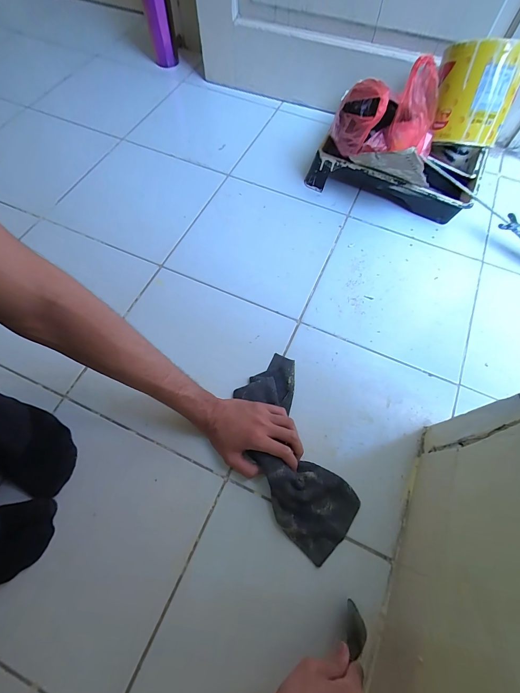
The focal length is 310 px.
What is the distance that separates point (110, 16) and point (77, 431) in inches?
51.77

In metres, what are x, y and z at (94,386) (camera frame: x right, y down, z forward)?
(-0.277, 0.067, 0.529)

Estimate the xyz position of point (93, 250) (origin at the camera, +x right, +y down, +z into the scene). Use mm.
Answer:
(-356, -206, 679)

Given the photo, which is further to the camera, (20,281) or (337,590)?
(337,590)

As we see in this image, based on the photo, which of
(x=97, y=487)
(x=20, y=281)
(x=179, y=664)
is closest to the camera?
(x=20, y=281)

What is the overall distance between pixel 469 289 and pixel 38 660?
0.881 metres

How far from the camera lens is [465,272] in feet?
2.125

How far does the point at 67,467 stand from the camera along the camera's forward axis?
46.6 centimetres

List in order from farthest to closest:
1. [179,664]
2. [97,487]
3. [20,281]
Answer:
1. [97,487]
2. [179,664]
3. [20,281]

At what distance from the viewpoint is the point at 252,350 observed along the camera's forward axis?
1.888ft

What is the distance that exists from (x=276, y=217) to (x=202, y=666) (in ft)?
2.530

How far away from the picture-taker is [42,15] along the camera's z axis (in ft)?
3.652

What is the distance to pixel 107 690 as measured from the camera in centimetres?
37.1

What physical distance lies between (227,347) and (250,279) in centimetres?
14.7

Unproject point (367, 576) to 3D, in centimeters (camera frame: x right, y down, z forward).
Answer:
(14.5, 30.9, 41.8)

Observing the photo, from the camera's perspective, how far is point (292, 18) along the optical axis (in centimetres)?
79.4

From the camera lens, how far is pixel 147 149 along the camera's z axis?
793mm

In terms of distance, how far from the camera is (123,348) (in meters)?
0.347

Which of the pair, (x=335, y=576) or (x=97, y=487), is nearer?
(x=335, y=576)

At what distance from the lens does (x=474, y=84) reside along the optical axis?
576 millimetres

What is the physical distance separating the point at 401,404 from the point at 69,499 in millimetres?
529

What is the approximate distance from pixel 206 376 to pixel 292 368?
0.183 metres
